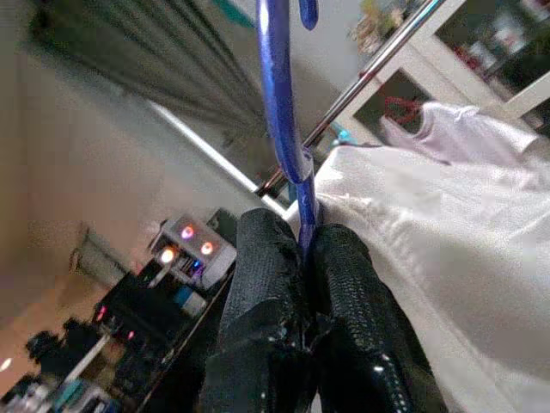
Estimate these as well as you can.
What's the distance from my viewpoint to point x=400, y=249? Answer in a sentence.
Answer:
The range from the camera to point x=400, y=249 is 0.110 m.
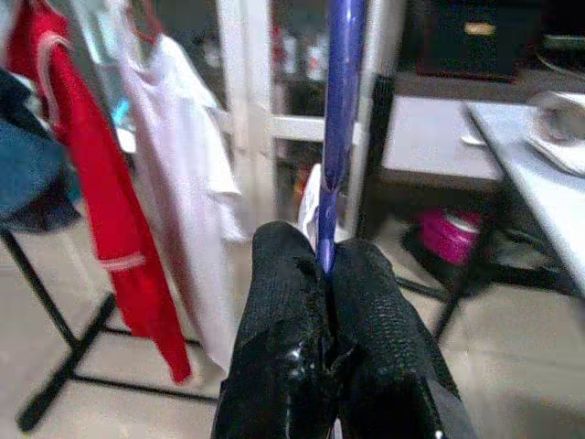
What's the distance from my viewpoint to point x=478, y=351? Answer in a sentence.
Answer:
The range from the camera to point x=478, y=351 is 0.980 m.
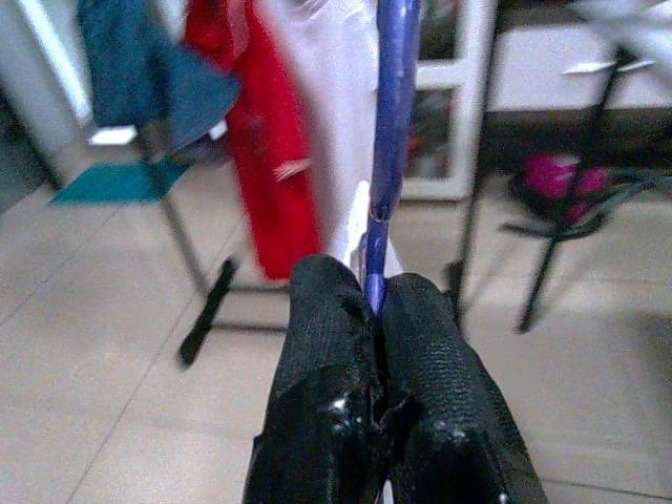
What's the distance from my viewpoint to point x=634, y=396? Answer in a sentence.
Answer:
The range from the camera to point x=634, y=396 is 0.892 m.
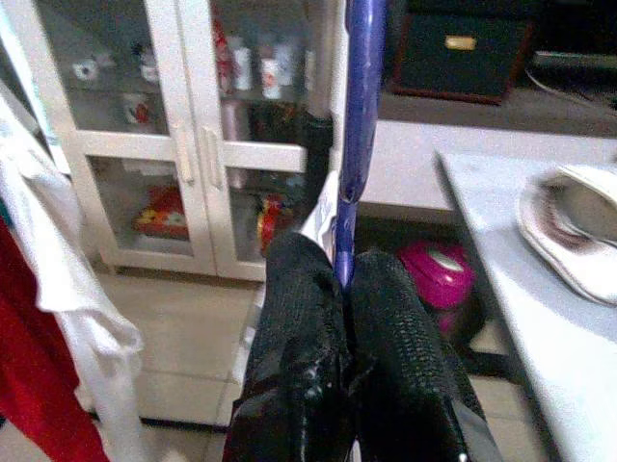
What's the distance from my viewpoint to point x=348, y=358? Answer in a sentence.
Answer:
The range from the camera to point x=348, y=358 is 0.061 m.
